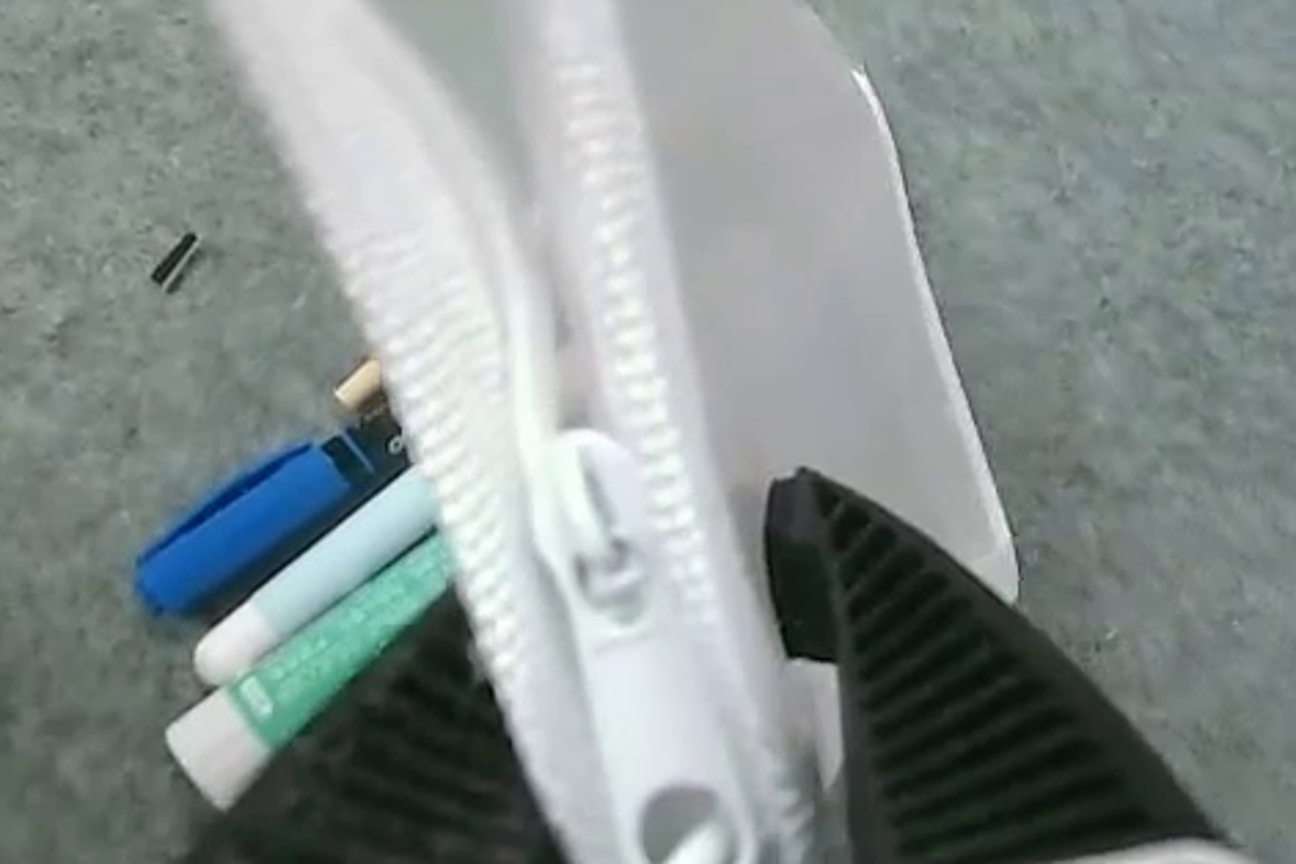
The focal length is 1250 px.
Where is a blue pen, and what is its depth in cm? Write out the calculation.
Position in the image: (254, 518)
Edge pixels: (240, 477), (299, 551)
Apparent size = √((299 - 240)² + (551 - 477)²) = 95 px
Physical size ≈ 1.8 cm
Depth = focal length · physical size / apparent size = 1250 · 1.8 / 95 = 23.7 cm
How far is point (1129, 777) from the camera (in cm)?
8.9
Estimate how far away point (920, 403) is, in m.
0.267
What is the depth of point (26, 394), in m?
0.235
